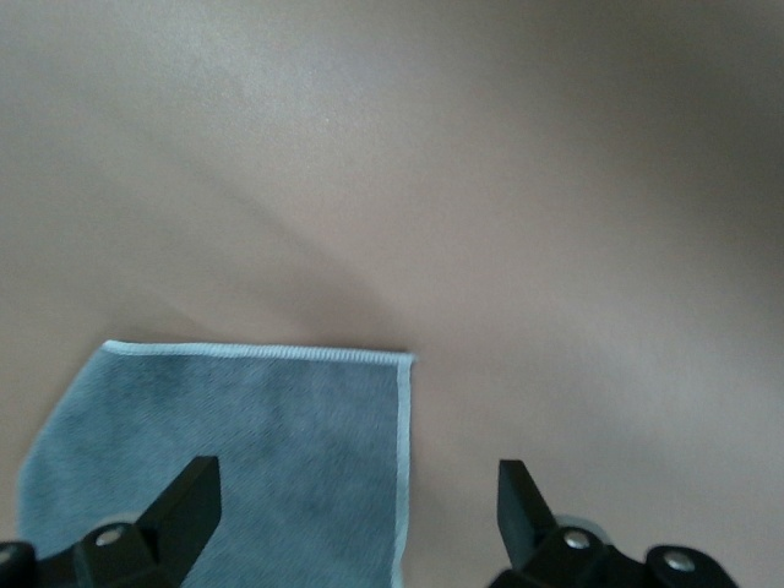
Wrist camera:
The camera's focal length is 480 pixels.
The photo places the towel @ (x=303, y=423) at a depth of 0.25 metres.
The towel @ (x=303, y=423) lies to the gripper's left.
